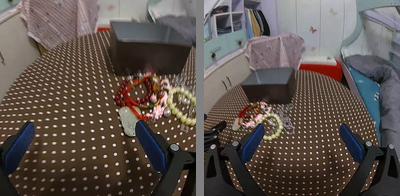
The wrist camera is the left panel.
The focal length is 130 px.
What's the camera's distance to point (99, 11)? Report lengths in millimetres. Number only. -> 1309
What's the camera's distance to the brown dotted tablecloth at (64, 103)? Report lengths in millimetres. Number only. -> 178
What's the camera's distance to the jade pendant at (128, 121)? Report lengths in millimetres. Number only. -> 146
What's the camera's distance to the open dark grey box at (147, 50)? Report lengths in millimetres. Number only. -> 167
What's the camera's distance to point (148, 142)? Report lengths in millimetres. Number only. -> 89
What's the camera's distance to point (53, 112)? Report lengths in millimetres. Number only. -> 166
